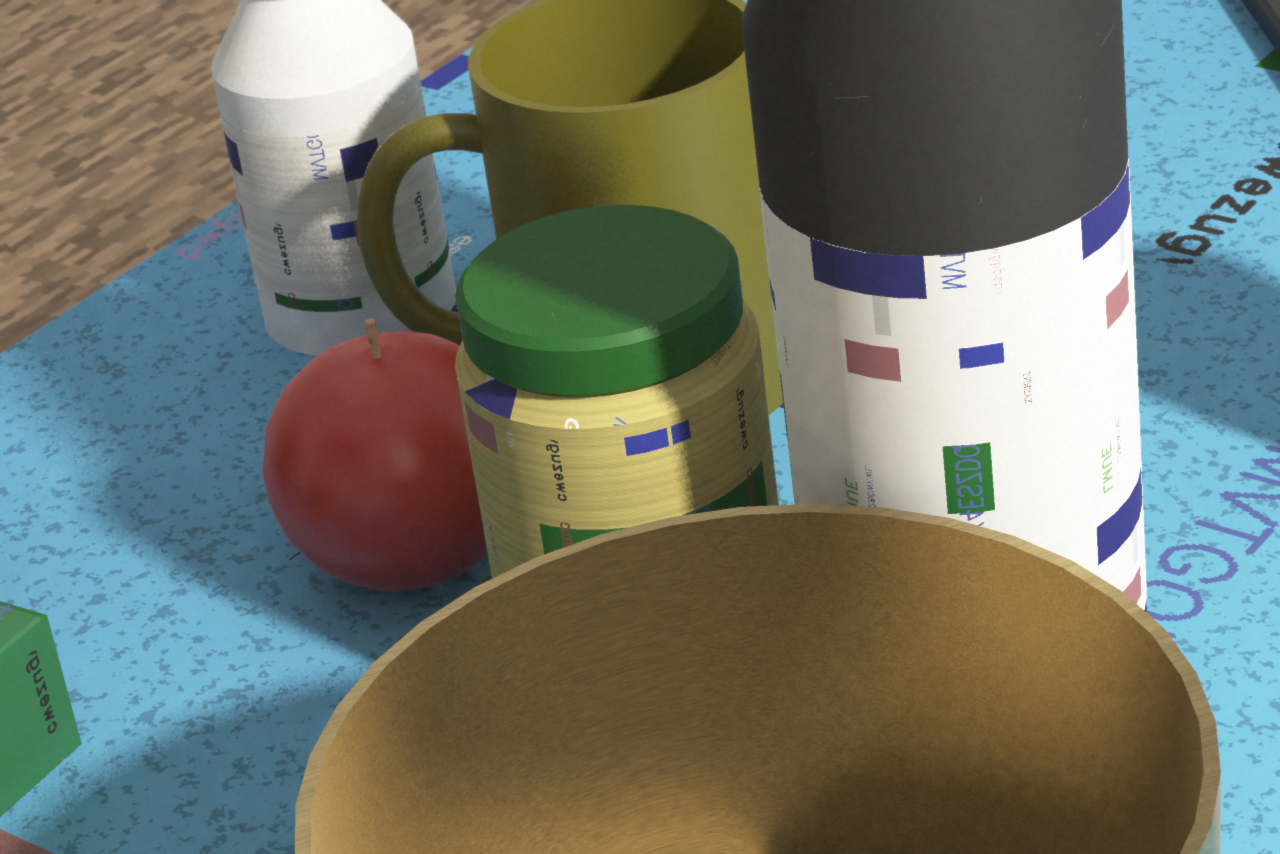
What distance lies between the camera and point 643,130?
797mm

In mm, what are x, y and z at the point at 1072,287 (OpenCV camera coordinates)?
(87, -28, 629)

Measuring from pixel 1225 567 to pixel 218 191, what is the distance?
182.4cm

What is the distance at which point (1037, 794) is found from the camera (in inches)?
25.79

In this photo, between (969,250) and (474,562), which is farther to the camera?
(474,562)

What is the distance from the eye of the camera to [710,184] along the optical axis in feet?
2.66

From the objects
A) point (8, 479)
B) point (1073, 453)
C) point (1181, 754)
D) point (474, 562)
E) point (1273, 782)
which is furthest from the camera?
point (8, 479)

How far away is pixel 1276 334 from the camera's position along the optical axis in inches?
33.94

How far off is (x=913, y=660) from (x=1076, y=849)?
0.169 ft

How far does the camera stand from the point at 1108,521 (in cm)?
66.5

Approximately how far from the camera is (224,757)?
75.7cm

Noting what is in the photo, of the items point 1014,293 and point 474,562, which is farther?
point 474,562

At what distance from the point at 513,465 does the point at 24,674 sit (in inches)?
5.31

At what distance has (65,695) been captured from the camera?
2.486 ft

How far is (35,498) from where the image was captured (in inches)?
34.12

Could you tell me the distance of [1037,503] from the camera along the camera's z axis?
0.65 m

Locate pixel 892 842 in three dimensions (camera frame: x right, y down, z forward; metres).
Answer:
(0.055, 0.091, 0.685)

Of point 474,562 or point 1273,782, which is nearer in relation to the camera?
point 1273,782

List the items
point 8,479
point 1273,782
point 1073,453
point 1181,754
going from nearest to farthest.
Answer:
point 1181,754 < point 1073,453 < point 1273,782 < point 8,479

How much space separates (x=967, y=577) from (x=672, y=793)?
0.09 m

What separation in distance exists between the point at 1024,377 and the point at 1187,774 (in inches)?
3.56

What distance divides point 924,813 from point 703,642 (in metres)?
0.06

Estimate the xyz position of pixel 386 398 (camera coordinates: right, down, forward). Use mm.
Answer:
(-62, -7, 773)
